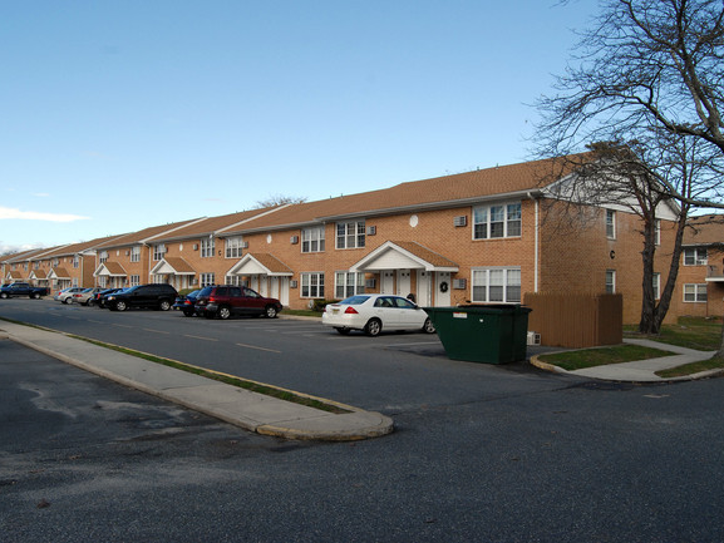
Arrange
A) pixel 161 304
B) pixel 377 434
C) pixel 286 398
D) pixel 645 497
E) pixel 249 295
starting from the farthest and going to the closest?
pixel 161 304
pixel 249 295
pixel 286 398
pixel 377 434
pixel 645 497

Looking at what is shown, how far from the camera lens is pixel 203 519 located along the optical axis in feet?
14.4

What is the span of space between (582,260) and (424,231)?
6899mm

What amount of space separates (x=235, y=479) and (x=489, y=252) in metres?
20.9

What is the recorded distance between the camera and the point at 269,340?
18.7 metres

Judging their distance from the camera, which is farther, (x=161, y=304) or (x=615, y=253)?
(x=161, y=304)

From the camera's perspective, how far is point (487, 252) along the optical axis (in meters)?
25.3

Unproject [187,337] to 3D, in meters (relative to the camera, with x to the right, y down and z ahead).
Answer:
(-5.40, 2.06, 19.04)

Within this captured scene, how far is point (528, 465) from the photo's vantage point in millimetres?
6008

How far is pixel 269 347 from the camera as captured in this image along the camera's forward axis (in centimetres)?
1641

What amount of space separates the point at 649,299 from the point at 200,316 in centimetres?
2144

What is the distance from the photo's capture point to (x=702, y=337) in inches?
903

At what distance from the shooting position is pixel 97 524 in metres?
4.25

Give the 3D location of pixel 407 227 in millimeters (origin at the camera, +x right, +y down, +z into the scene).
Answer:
(2140, -2086, 29470)

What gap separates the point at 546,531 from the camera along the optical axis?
4.34m

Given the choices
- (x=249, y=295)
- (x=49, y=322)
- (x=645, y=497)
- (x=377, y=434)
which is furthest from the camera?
(x=249, y=295)

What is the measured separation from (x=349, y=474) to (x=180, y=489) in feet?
4.93

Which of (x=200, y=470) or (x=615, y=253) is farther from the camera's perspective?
(x=615, y=253)

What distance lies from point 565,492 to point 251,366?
841cm

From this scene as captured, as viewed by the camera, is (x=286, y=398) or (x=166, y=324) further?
(x=166, y=324)

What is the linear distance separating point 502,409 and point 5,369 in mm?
9316

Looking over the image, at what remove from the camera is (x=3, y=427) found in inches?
285

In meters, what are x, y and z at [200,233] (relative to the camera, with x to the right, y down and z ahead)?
(-12.49, -2.91, 47.51)
